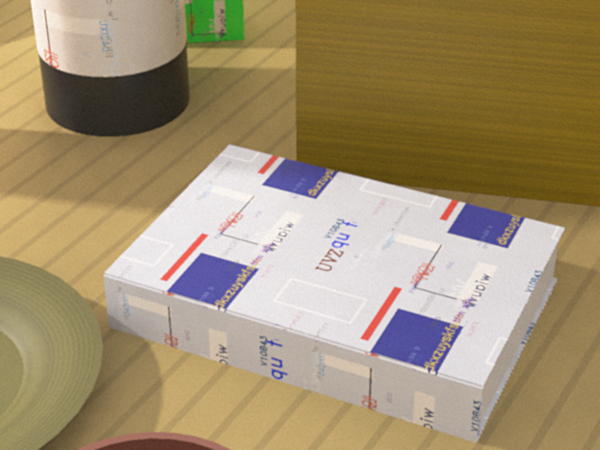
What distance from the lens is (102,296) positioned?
0.632 metres

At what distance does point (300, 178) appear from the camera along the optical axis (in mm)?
660

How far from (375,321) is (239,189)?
122 mm

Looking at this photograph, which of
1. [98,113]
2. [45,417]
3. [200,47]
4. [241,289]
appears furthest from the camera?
[200,47]

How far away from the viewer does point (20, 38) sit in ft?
2.816

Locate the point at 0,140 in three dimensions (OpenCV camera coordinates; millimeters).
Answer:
(-175, -50, 752)

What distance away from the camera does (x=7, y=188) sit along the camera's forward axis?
710 mm

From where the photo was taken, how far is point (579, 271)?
64.8 centimetres

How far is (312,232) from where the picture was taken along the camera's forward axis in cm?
62.1

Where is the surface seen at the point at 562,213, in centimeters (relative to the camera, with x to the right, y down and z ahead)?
(14.1, -0.6, 69.0)

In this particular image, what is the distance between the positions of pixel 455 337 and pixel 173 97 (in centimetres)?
28.0

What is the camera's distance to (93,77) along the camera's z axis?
733 millimetres

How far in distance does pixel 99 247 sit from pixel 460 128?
0.655ft

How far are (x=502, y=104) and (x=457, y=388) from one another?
7.55 inches

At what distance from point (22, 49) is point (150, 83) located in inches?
5.69

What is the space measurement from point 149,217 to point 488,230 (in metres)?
0.184

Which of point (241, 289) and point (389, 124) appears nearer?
point (241, 289)

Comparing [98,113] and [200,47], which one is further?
[200,47]

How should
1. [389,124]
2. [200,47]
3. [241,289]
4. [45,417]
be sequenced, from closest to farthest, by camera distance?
[45,417] → [241,289] → [389,124] → [200,47]

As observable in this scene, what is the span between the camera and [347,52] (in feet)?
2.204

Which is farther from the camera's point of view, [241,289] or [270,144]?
[270,144]

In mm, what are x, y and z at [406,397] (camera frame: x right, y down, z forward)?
(46, 74, 553)

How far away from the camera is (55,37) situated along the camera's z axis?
72.7 centimetres
